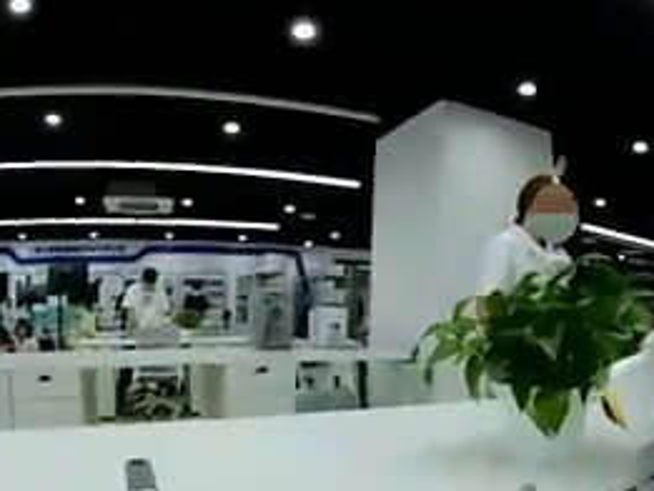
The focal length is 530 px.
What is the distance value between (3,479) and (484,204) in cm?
301.7

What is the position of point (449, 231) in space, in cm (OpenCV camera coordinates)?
(72.8, -9.2, 311.3)

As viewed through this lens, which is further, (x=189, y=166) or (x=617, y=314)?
(x=189, y=166)

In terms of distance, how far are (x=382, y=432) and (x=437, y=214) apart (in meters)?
2.35

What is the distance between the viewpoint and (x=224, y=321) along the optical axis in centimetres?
554.3

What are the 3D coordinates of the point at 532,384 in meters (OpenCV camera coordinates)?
(0.302, 0.200, 0.716)

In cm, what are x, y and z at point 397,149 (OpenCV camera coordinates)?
(48.3, -70.1, 374.1)

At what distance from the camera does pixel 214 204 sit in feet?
18.60

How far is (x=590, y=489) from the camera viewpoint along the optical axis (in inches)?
23.05

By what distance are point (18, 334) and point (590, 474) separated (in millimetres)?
6096

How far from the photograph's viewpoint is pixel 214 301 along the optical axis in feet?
18.20

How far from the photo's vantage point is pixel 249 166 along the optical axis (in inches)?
204.85

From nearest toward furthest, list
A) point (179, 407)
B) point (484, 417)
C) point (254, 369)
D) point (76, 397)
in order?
point (484, 417) < point (76, 397) < point (254, 369) < point (179, 407)

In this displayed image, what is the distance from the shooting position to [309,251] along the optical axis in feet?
18.79

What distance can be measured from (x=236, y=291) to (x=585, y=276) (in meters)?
5.04

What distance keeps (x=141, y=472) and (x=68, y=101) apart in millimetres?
4035

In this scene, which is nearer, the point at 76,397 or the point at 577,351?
the point at 577,351

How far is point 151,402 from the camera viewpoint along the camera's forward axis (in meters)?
4.89

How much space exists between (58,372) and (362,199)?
3.81m

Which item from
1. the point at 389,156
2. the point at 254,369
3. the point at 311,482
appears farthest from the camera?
the point at 389,156

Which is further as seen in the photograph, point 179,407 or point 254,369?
point 179,407

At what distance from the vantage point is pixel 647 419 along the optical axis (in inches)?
8.31

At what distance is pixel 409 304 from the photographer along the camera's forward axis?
3.39m
